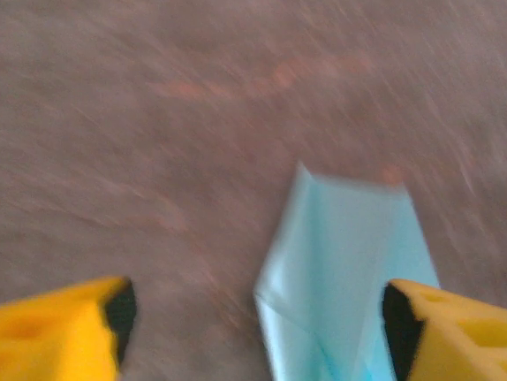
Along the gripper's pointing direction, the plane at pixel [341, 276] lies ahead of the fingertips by 0.103 metres.
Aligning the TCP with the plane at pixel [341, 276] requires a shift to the right.
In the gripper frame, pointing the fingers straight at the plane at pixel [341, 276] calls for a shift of 0.057 metres right and 0.087 metres down.
